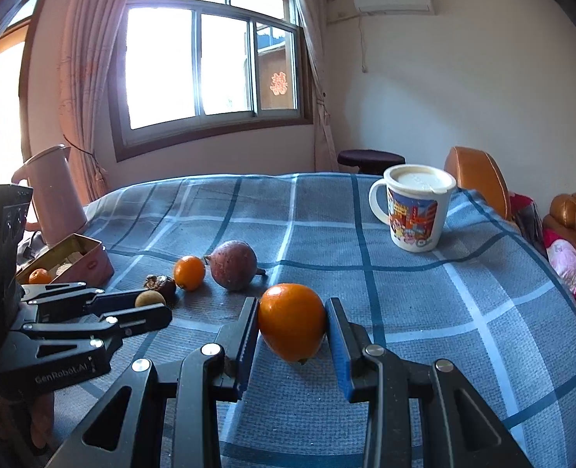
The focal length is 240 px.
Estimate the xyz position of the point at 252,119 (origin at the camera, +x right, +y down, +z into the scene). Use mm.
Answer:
(-279, -899, 1704)

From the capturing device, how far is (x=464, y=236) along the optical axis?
0.847 feet

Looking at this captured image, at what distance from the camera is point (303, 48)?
71.48 inches

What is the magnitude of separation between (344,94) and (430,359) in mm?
2599

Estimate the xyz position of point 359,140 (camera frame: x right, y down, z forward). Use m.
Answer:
(0.746, -0.987, 2.301)

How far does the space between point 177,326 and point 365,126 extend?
249.3 centimetres

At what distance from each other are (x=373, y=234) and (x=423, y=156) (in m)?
2.13

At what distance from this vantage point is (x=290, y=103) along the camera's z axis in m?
2.09

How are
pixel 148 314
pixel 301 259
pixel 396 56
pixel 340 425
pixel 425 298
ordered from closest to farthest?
pixel 340 425 → pixel 148 314 → pixel 425 298 → pixel 301 259 → pixel 396 56

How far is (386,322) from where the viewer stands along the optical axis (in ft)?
0.62

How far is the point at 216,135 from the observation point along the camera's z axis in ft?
4.76

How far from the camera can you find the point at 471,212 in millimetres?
278

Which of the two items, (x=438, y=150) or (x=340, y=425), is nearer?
(x=340, y=425)

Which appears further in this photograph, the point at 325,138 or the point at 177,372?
the point at 325,138

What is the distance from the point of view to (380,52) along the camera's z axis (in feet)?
5.60

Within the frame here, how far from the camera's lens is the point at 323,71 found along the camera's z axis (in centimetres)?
194.9

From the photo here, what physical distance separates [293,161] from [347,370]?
2.21 meters

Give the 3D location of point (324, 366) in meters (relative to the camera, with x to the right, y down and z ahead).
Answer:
(0.028, 0.099, 0.159)

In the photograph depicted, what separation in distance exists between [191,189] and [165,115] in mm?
1177

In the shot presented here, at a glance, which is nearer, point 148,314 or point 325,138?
point 148,314

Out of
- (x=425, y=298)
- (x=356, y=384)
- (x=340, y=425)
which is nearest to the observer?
(x=356, y=384)

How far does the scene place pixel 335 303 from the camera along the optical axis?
0.11 meters

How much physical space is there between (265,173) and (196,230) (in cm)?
163.1
